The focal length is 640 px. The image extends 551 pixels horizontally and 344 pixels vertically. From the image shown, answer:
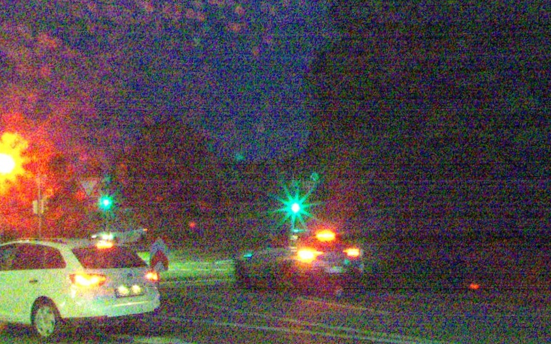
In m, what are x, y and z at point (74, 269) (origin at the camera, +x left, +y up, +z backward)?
(2.81, -1.33, -9.09)

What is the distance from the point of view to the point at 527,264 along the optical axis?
59.5ft

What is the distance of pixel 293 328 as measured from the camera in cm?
1022

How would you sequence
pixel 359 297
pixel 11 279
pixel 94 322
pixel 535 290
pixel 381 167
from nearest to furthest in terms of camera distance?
1. pixel 94 322
2. pixel 11 279
3. pixel 359 297
4. pixel 535 290
5. pixel 381 167

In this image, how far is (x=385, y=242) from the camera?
85.6ft

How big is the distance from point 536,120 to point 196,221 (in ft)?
165

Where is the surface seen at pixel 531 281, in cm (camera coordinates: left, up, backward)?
(-719, -295, -1733)

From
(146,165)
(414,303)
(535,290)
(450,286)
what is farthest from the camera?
(146,165)

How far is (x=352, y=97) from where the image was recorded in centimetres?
2389

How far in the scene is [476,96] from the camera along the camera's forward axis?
63.5ft

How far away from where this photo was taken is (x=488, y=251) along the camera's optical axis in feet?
63.8

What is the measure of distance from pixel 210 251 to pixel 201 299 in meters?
23.4

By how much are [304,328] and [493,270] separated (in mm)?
10706

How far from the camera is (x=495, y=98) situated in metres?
18.0

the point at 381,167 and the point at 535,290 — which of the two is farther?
the point at 381,167

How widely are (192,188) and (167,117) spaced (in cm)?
784

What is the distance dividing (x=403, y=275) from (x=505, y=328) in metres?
10.5

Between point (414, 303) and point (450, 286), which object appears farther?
point (450, 286)

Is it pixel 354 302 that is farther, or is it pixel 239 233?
pixel 239 233

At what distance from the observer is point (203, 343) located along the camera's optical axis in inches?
349

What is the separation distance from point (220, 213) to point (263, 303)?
5783cm

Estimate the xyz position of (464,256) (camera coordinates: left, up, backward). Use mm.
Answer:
(-6265, -2676, -20650)

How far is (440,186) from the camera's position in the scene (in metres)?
22.6
